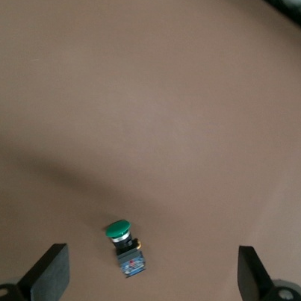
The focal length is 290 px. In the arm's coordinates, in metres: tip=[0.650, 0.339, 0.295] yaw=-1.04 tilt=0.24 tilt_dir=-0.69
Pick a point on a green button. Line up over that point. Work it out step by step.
Green button: pixel (124, 247)
Spot straight below the gripper: (123, 181)
Gap right in the picture ≈ -0.002 m
Gap up in the picture ≈ -0.097 m
Picture right, in the arm's axes = (cos(yaw), sin(yaw)) = (cos(-1.04), sin(-1.04)) = (0.506, -0.862)
Picture up, in the arm's axes = (-sin(yaw), cos(yaw)) = (0.862, 0.506)
Move = gap right × picture right + gap up × picture up = -0.002 × (0.506, -0.862) + (-0.097) × (0.862, 0.506) = (-0.085, -0.047) m
Goal = tip + move = (0.650, 0.339) + (-0.085, -0.047) = (0.565, 0.292) m
Length of the move = √((-0.085)² + (-0.047)²) = 0.097 m
Lined up already (within 0.02 m)? 0.097 ≥ 0.02, so no
